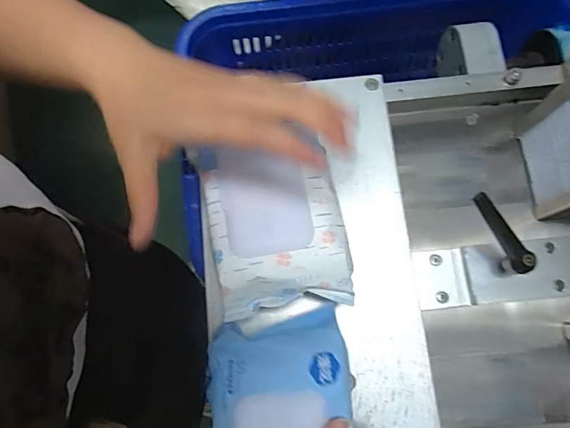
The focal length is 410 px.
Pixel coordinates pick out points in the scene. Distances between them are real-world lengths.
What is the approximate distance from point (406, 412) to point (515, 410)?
0.388 feet

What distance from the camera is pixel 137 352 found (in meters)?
0.513

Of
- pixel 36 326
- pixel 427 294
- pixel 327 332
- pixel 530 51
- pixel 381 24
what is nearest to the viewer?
pixel 36 326

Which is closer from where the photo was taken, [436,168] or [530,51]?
[436,168]

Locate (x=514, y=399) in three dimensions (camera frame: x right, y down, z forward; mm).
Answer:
(206, 166, 375)

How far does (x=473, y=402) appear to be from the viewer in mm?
374

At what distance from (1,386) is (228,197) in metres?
0.172

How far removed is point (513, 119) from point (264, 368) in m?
0.392

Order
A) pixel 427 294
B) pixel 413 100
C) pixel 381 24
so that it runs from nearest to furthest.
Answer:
pixel 427 294, pixel 413 100, pixel 381 24

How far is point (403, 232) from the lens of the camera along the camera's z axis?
0.361m

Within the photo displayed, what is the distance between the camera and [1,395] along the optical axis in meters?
0.205

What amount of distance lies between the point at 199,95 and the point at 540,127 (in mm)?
328

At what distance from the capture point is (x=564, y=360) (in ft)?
1.256

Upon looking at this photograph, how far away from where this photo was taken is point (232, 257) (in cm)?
29.4

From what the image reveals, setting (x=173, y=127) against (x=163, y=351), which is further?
(x=163, y=351)

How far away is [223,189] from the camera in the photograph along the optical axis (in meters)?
0.306

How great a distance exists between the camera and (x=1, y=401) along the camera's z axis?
20.4 cm

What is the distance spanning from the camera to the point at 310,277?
296mm

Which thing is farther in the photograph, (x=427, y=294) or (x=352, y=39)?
(x=352, y=39)

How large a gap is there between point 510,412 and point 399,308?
0.474 feet

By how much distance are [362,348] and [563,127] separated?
25.8 centimetres

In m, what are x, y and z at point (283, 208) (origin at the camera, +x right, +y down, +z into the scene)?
(-0.001, -0.004, 0.301)

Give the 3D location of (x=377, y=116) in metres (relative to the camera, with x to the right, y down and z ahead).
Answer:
(0.086, -0.091, 0.387)
